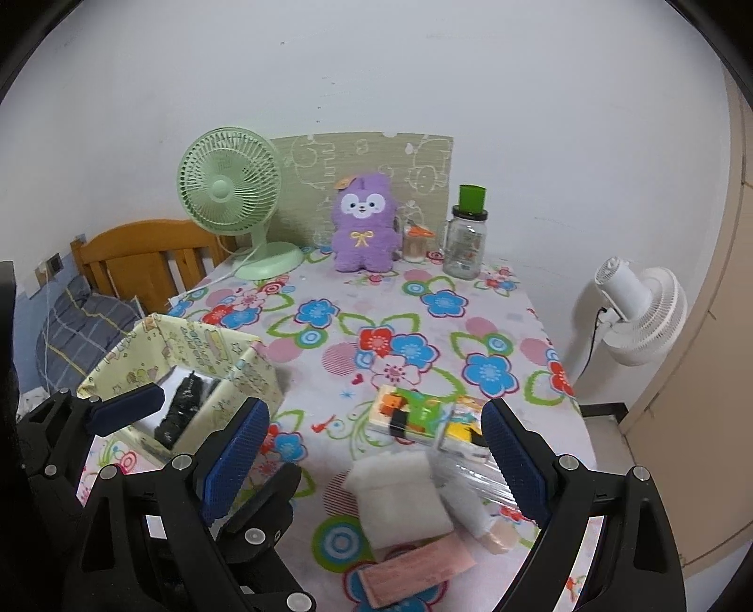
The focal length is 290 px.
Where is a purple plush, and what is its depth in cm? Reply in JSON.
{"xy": [364, 241], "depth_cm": 56.1}
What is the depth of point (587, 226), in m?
0.585
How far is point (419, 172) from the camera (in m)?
0.590
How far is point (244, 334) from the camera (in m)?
0.277
